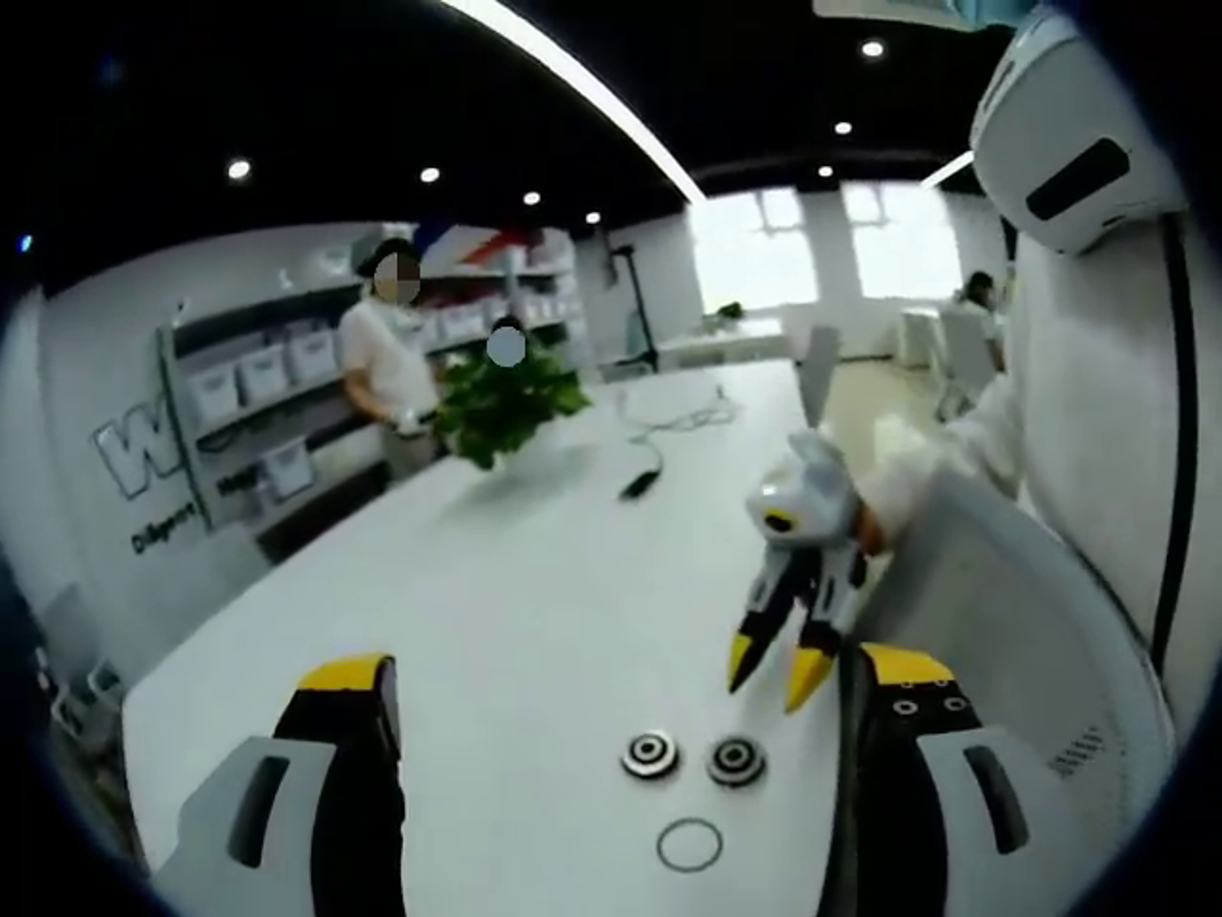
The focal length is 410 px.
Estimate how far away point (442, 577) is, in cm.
59.2
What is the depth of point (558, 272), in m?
4.046
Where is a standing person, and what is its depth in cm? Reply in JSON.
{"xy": [392, 365], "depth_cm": 137.5}
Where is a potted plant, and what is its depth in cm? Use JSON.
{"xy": [506, 402], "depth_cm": 79.4}
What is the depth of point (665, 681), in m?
0.340
